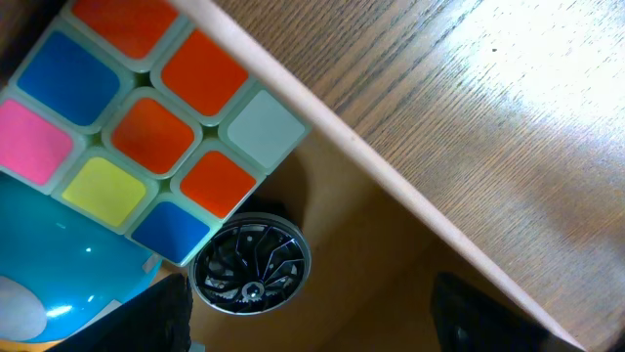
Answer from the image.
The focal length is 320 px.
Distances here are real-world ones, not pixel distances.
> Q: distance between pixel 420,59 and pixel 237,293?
Approx. 5.1 inches.
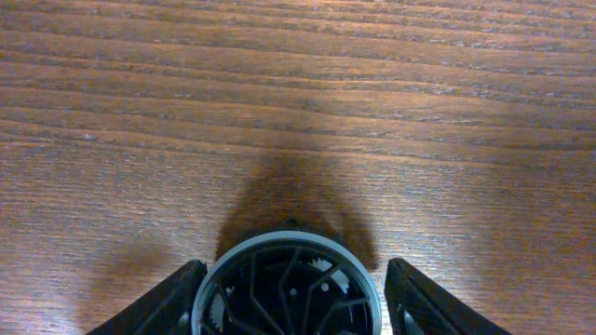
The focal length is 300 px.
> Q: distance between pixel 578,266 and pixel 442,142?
Approx. 2.6 inches.
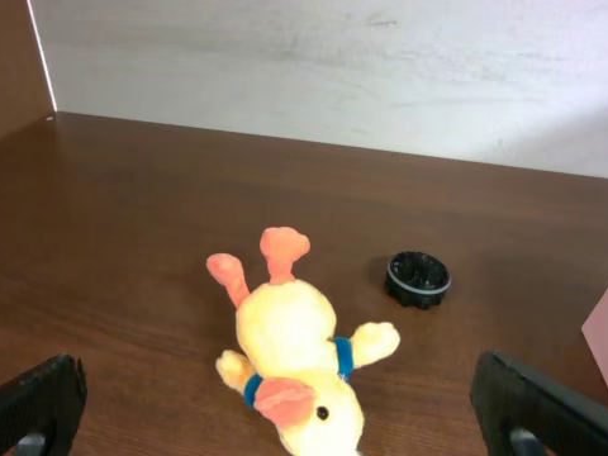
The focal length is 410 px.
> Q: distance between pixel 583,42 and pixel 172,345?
Approx. 22.3 inches.
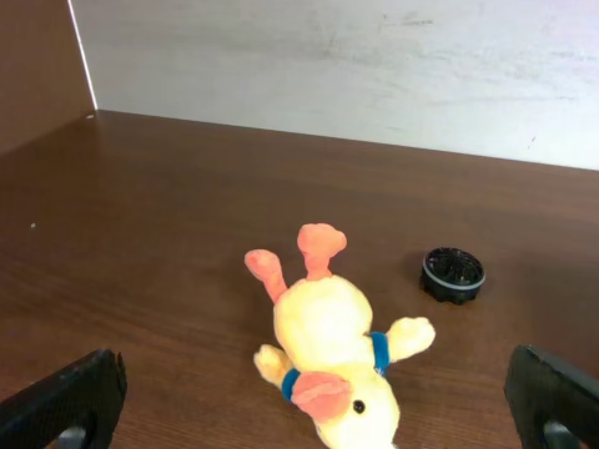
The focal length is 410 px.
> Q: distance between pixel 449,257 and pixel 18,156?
Approx. 22.6 inches.
